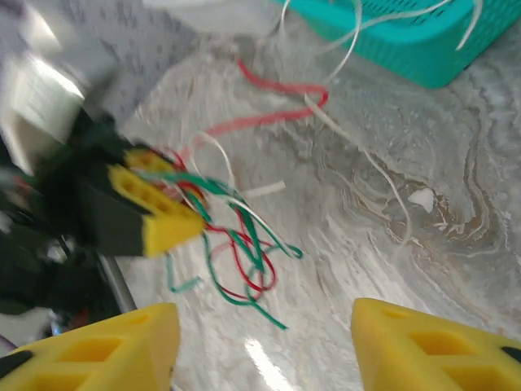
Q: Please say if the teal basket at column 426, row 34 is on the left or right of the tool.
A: Right
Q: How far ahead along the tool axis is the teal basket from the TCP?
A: 15.8 centimeters
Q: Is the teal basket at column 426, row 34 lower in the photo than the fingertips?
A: No
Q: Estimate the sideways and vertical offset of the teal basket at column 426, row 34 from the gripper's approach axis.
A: 10.5 centimeters right, 7.9 centimeters up
